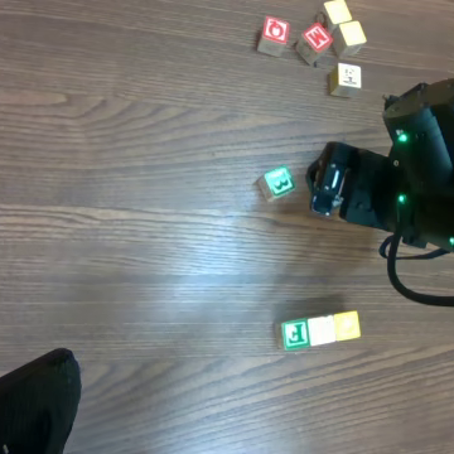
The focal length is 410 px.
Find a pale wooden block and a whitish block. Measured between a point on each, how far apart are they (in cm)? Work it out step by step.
Pale wooden block: pixel (315, 39), depth: about 50.1 cm
Whitish block: pixel (346, 75), depth: about 50.7 cm
Offset in the image plane: about 5.6 cm
Depth offset = 50.7 - 50.1 = 0.6 cm
Distance = sqrt(offset in the image plane^2 + depth offset^2) = sqrt(5.6^2 + 0.6^2) = 5.6 cm
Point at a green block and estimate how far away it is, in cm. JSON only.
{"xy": [293, 328], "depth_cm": 44.3}
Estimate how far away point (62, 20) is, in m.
0.447
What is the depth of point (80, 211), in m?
0.424
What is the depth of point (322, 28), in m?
0.502
